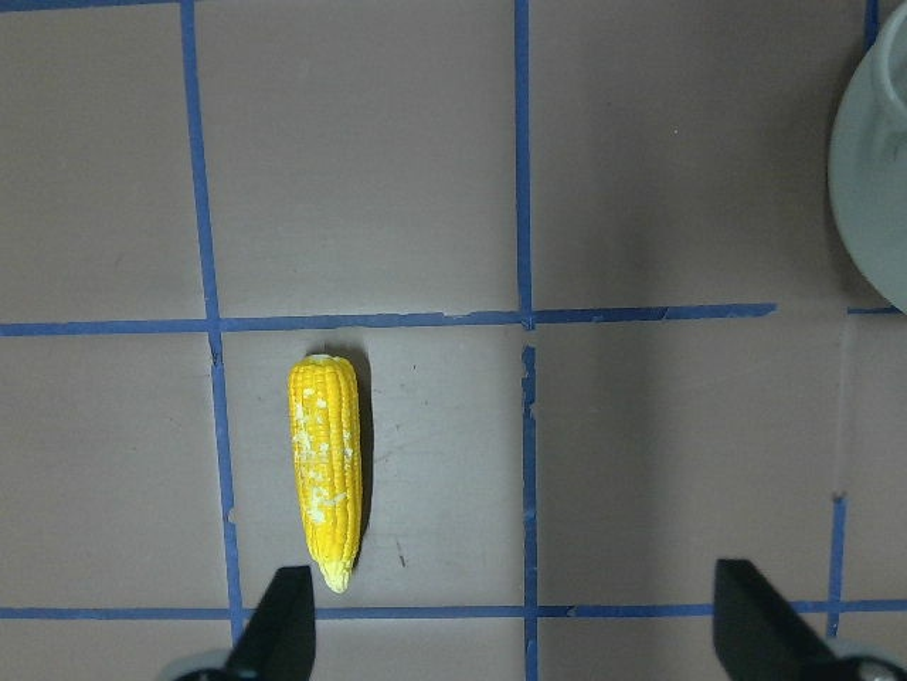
Q1. The corn at pixel <328, 474>: nearer than 0.4 m to the end effector's fingertips?
A1. Yes

